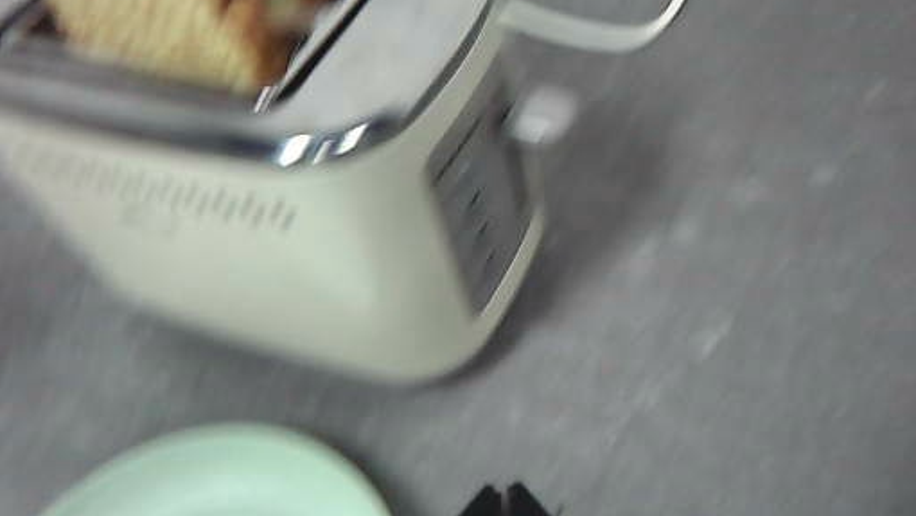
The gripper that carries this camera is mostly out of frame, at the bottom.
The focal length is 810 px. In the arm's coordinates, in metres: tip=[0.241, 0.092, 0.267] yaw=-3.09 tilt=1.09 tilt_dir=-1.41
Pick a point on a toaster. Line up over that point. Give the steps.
Toaster: pixel (340, 218)
Where the gripper would land: below the image
Offset right in the image ~ -0.079 m
Offset up in the image ~ 0.166 m
Image right, in the arm's axes = (cos(yaw), sin(yaw)) = (cos(-3.09), sin(-3.09)) = (-0.999, -0.052)
Image up, in the arm's axes = (-sin(yaw), cos(yaw)) = (0.052, -0.999)
Move = offset right * image right + offset up * image up = -0.079 * (-0.999, -0.052) + 0.166 * (0.052, -0.999) = (0.088, -0.162) m
Target = tip + move = (0.241, 0.092) + (0.088, -0.162) = (0.329, -0.070) m
Length of the move = sqrt(0.088**2 + (-0.162)**2) = 0.184 m
Lined up before moving (within 0.02 m)? 0.184 >= 0.02, so no
